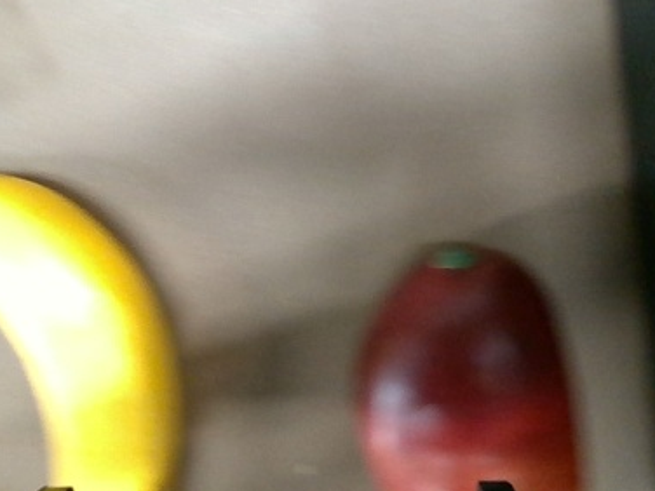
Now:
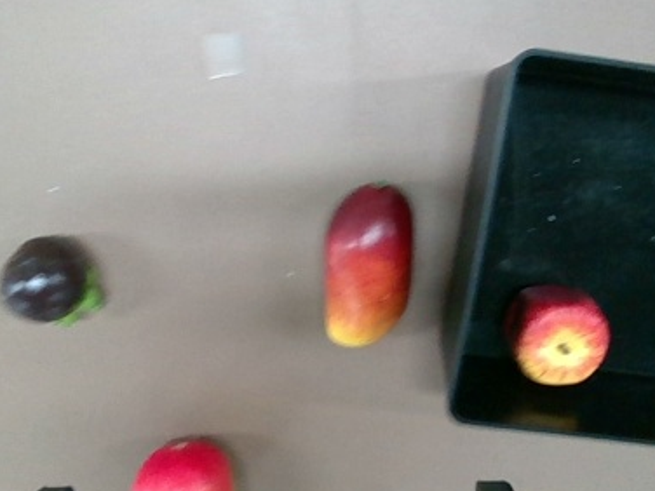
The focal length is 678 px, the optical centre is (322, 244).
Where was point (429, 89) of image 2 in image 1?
out of view
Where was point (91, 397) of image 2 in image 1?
out of view
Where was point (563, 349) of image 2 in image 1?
out of view
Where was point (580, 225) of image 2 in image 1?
out of view
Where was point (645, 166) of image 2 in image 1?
out of view
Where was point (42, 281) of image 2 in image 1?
out of view
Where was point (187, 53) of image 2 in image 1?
out of view
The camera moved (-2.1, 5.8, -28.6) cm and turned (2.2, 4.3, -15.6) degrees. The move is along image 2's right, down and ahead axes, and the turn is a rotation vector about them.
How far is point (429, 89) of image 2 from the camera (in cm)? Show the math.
Same point in image 1: out of view, so can't triangulate
Depth by eye ~ 48.8 cm
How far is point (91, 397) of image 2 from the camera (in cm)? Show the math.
Same point in image 1: out of view, so can't triangulate
Depth by eye ~ 55.1 cm
